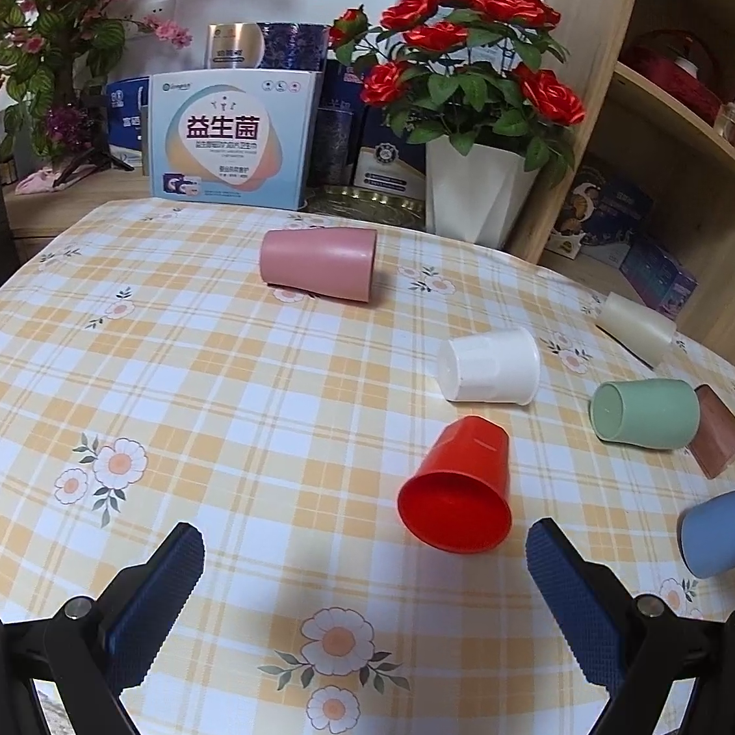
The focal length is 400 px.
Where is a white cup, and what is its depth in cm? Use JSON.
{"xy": [493, 365], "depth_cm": 28.0}
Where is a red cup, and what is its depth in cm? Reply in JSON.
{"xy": [453, 503], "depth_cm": 23.8}
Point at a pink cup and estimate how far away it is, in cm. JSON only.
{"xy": [331, 262], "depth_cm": 33.6}
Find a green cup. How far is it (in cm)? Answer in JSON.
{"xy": [656, 412], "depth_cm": 28.5}
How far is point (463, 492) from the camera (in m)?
0.241
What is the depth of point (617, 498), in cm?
27.9
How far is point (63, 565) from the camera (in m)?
0.170
